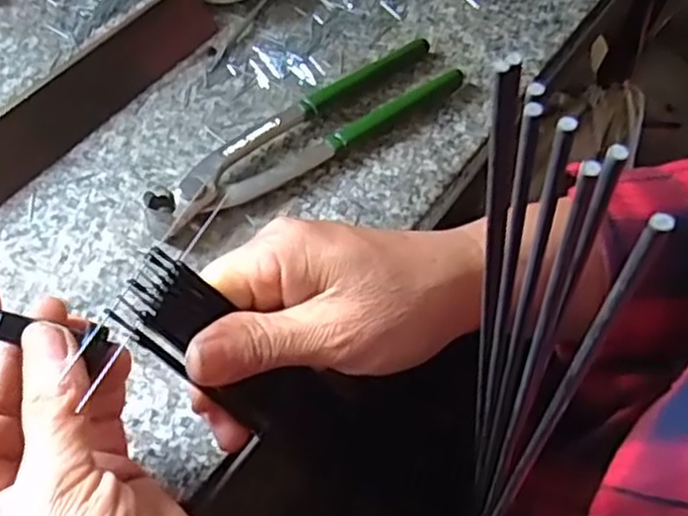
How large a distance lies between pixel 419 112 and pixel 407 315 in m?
0.179

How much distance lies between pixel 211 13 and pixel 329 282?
244 millimetres

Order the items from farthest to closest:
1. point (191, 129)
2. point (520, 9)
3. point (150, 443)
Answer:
point (520, 9) > point (191, 129) > point (150, 443)

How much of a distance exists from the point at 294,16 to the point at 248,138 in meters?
0.114

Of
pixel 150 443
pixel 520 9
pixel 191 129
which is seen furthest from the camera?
pixel 520 9

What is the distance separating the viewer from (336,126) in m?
0.409

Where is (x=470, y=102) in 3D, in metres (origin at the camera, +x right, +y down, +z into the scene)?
(0.075, -0.094, 0.427)

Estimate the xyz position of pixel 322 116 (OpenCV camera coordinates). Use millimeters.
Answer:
(-13, -83, 409)

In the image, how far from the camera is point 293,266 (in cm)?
27.2

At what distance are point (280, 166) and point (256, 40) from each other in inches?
4.06

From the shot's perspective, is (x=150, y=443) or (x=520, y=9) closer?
(x=150, y=443)

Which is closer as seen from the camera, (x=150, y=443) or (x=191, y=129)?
(x=150, y=443)

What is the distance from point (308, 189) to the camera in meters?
0.385

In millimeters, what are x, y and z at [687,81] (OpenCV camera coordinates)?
(705, -370, 1496)

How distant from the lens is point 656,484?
266 mm

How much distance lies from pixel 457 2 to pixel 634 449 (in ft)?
0.982

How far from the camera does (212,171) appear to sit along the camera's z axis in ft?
1.202

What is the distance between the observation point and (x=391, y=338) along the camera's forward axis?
274 millimetres

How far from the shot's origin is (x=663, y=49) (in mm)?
1505

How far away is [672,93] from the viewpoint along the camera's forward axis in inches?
58.83

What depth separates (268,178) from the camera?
1.232 feet

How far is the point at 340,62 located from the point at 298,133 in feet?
0.200
